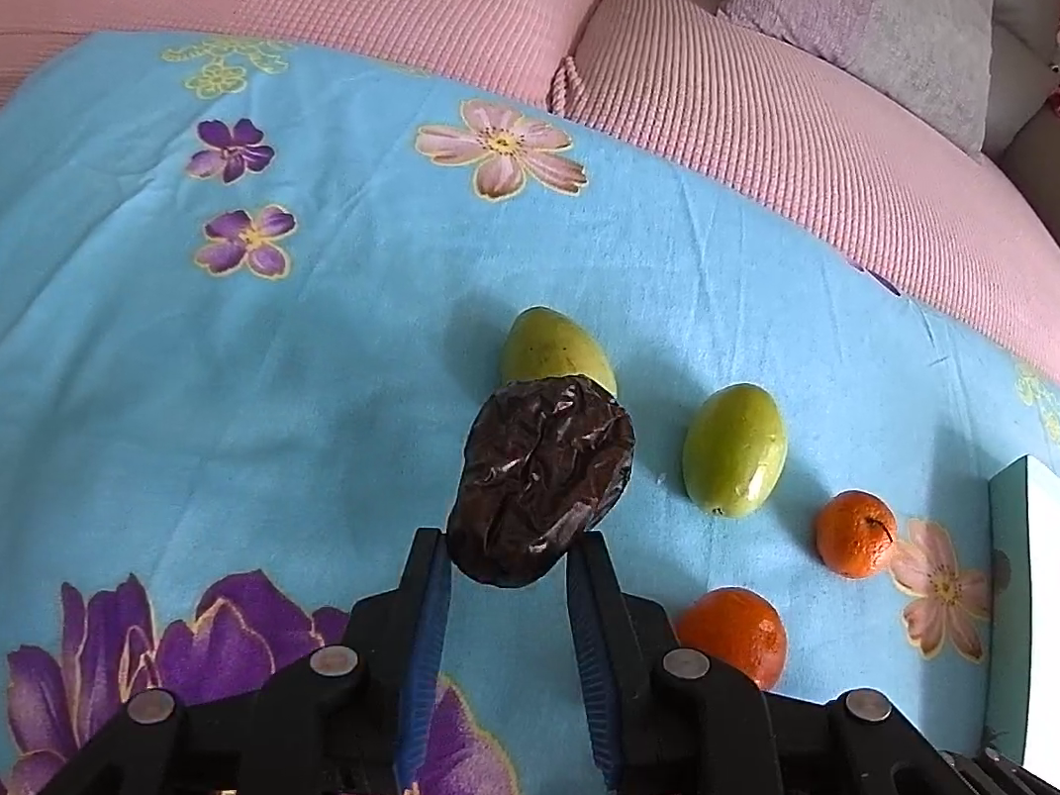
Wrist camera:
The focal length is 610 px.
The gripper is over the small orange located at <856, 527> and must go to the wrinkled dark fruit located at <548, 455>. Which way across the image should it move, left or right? Left.
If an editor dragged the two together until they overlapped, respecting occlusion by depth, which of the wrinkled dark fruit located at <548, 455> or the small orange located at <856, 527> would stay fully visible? The wrinkled dark fruit.
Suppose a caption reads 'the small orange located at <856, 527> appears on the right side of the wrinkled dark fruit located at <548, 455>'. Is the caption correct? Yes.
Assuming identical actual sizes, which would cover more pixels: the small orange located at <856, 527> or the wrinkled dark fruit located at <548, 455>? The wrinkled dark fruit.
